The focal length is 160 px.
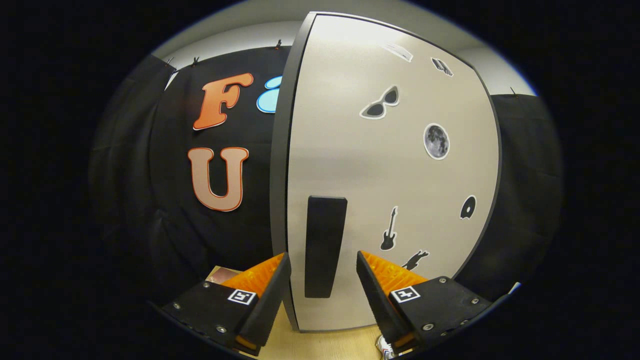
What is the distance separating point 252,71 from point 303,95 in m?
0.661

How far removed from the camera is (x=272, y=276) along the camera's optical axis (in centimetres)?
9.2

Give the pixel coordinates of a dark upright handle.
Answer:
[324, 245]

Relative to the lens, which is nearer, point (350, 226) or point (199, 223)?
point (350, 226)

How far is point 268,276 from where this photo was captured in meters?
0.092

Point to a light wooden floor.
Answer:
[325, 345]

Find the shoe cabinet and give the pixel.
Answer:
[390, 165]

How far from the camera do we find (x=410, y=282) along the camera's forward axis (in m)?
0.072

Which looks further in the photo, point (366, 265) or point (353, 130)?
point (353, 130)

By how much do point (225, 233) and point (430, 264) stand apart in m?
0.726

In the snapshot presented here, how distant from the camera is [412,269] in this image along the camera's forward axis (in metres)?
0.177

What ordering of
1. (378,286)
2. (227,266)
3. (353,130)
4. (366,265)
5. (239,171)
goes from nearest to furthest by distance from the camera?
(378,286) → (366,265) → (353,130) → (239,171) → (227,266)

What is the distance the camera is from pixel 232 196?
0.555 metres

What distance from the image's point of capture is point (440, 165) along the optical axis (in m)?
0.145

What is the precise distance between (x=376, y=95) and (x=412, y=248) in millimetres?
199

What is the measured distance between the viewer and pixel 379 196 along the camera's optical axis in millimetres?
149

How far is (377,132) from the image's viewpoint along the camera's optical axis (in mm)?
134

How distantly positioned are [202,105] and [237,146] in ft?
1.056

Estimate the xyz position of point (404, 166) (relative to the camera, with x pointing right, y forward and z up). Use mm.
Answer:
(77, 143, 22)

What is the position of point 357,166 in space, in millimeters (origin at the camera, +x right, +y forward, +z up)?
(29, 142, 20)
